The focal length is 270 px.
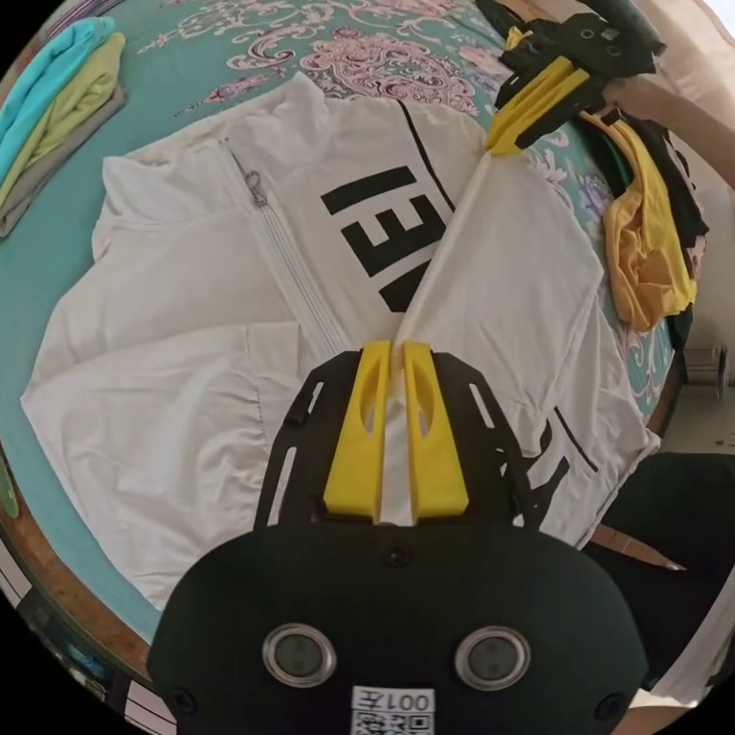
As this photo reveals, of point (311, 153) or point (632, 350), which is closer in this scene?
point (311, 153)

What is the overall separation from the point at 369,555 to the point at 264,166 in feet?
0.868

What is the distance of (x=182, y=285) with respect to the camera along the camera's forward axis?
0.182 meters

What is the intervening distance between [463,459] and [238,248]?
0.699ft

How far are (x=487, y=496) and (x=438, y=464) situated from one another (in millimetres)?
16

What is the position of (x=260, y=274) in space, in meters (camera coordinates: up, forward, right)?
(0.071, 0.195, -0.085)

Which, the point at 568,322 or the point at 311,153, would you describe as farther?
the point at 568,322

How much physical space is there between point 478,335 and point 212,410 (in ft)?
0.779

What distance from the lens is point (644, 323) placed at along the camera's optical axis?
0.254 meters

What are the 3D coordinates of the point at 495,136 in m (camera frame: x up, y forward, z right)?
(0.244, 0.197, 0.128)

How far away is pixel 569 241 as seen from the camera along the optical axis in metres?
0.245

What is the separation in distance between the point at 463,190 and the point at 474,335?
15.2cm

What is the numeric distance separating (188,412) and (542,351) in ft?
1.086

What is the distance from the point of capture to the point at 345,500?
0.215ft

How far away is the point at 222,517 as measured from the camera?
19.1 cm

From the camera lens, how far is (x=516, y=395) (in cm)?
24.0

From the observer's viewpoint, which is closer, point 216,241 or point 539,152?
point 216,241

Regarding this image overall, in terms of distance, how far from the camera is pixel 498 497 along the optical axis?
6.1 centimetres

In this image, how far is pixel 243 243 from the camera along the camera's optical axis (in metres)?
0.191

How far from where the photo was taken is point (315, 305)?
20.6cm

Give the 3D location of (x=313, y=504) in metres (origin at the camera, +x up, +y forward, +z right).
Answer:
(-0.036, 0.065, -0.015)
